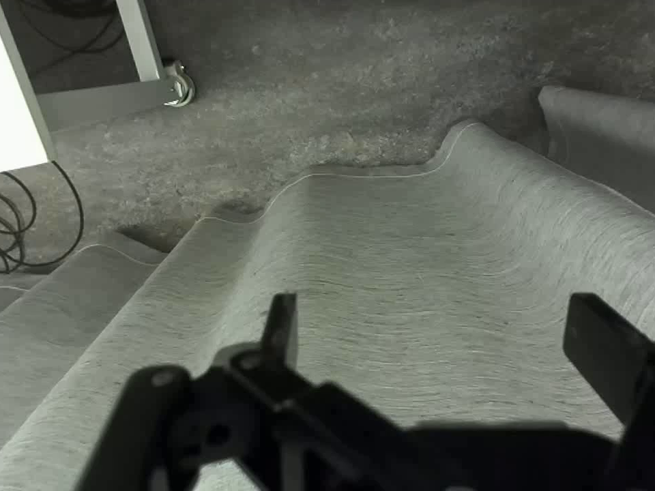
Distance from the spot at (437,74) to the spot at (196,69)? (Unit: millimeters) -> About 622 mm.
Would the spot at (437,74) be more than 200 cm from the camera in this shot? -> no
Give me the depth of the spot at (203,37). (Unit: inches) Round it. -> The camera is 50 in from the spot at (203,37).
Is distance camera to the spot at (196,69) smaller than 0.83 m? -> no
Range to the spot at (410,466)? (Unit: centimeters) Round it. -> Estimated at 8 cm.
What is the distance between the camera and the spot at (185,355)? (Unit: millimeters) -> Its depth is about 620 mm.
